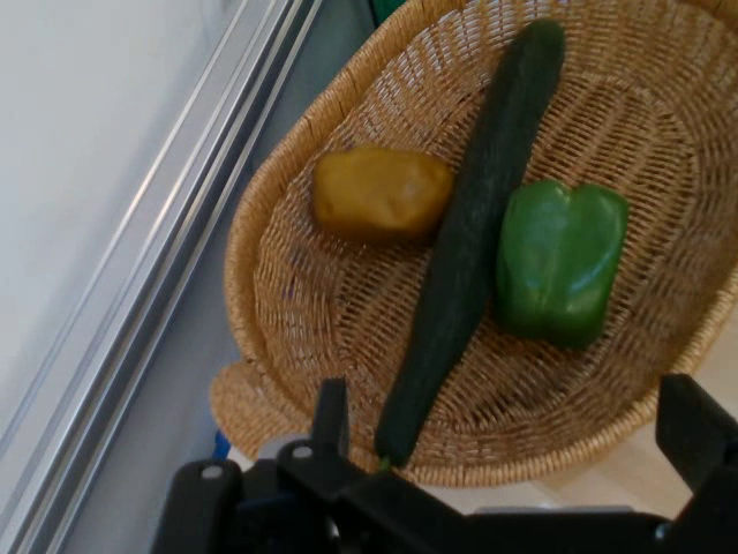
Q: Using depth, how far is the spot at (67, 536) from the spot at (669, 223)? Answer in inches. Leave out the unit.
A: 18.1
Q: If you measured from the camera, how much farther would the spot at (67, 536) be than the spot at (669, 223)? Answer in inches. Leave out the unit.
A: 3.6
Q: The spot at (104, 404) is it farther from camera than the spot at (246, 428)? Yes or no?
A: yes
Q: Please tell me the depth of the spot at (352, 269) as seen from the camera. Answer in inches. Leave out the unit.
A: 17.9
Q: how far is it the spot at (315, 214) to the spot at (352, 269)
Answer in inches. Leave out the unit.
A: 1.9
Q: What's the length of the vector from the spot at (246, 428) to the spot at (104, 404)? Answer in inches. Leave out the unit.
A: 9.6
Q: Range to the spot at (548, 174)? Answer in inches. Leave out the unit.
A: 17.7
